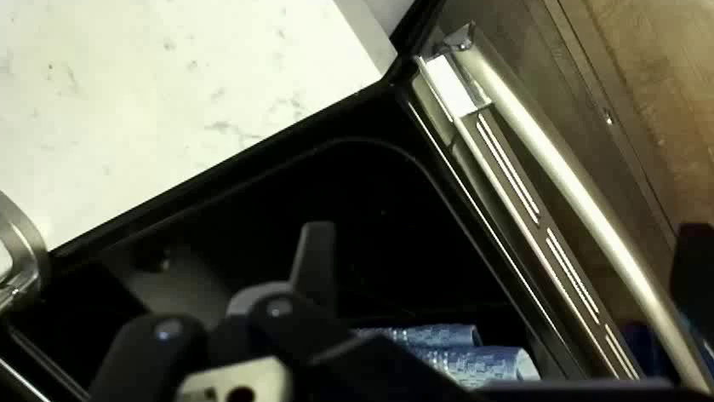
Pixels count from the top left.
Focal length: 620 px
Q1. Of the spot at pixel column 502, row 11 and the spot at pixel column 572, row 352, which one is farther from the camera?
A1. spot at pixel column 502, row 11

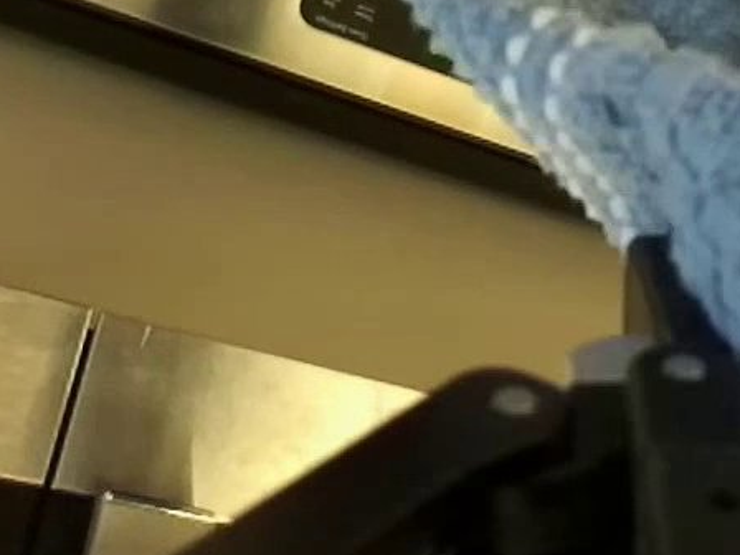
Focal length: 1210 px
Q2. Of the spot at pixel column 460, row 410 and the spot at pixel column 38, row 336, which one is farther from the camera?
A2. spot at pixel column 38, row 336

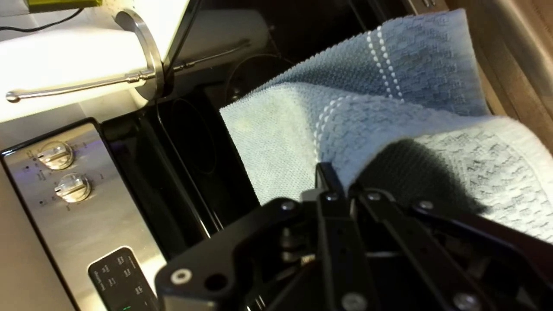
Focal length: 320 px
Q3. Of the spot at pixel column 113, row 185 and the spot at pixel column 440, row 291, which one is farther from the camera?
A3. spot at pixel column 113, row 185

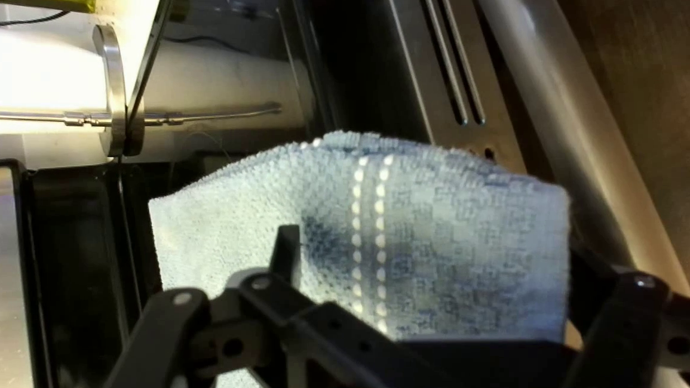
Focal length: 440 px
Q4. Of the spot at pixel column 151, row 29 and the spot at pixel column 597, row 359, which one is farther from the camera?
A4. spot at pixel column 151, row 29

